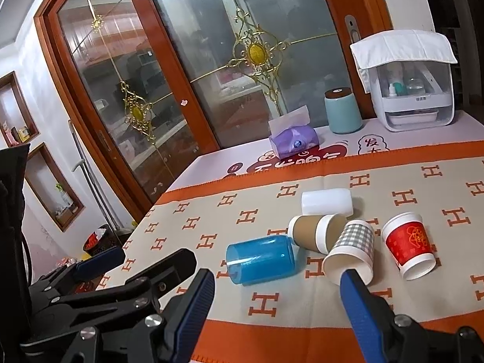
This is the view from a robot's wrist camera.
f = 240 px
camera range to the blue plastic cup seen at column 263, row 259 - 367 mm
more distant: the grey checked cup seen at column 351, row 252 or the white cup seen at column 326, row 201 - The white cup
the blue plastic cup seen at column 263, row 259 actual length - 108 mm
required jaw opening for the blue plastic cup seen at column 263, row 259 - 69 mm
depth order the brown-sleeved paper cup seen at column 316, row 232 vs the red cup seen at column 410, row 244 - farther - The brown-sleeved paper cup
